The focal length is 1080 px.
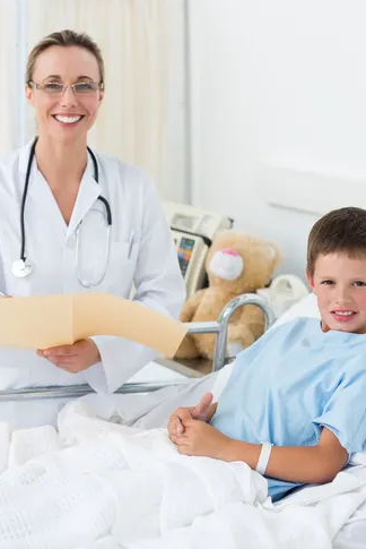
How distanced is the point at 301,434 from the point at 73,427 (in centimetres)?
48

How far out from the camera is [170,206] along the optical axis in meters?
3.69

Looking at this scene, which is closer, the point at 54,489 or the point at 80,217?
the point at 54,489

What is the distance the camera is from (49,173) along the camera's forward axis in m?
2.41

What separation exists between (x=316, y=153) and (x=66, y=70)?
1149 millimetres

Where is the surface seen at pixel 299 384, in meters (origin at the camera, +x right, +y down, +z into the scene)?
(0.22, 0.21, 2.04)

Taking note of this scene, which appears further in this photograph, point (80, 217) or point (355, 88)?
point (355, 88)

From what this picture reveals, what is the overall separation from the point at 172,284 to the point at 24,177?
41cm

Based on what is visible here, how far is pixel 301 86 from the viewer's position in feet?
11.1

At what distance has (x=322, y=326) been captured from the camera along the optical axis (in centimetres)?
216

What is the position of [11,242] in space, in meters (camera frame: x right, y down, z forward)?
(-0.37, -0.07, 2.33)

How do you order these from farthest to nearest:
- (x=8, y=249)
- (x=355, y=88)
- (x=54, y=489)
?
(x=355, y=88)
(x=8, y=249)
(x=54, y=489)

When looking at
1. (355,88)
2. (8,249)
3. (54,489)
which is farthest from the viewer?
(355,88)

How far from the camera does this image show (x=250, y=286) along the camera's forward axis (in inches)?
130

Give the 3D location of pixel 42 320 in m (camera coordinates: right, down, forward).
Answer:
(-0.27, 0.09, 2.08)

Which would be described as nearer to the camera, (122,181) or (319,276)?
(319,276)

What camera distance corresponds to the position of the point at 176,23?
3912 mm

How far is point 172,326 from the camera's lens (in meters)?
2.20

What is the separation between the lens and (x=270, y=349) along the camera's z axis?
7.18ft

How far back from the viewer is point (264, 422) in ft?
6.66

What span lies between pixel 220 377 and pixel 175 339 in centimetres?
20

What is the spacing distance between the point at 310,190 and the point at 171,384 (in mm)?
1051

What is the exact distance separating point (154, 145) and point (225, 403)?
5.99 ft
